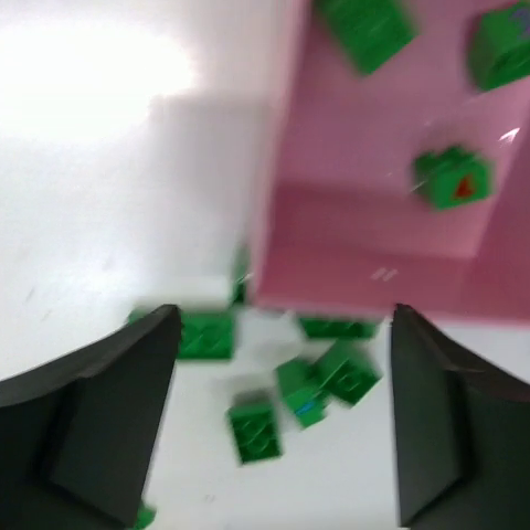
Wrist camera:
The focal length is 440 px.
Using the green lego at pixel (513, 39) as the anchor, say whether the green brick at pixel (347, 374) is right or left of it in the image.
left
What vertical direction in the picture is the green lego at pixel (513, 39) from the green brick at pixel (347, 374), up or down?
up
Would the gripper fingertips overshoot the green lego at pixel (513, 39) given a forward move of 5 cm? Reply YES or NO.
NO
Judging by depth from the camera, is the green lego at pixel (513, 39) closer or farther than the green brick at pixel (347, 374)?
closer
